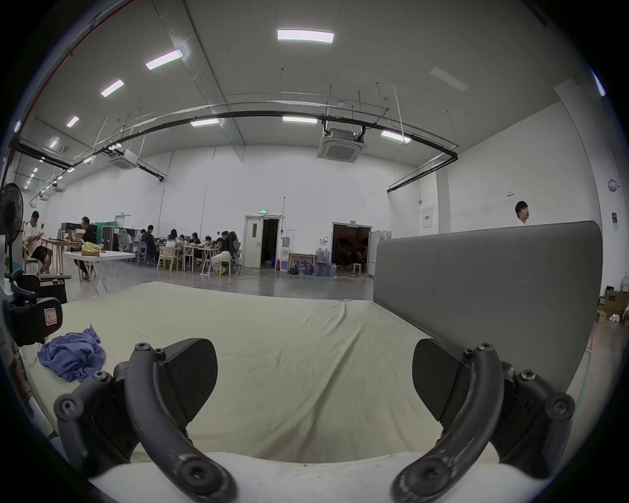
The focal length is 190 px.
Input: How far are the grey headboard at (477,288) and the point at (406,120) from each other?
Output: 638cm
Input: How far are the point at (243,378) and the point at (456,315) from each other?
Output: 83cm
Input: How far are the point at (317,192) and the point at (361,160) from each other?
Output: 259cm
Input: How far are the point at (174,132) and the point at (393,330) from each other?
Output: 926cm
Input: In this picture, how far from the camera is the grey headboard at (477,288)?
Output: 52cm
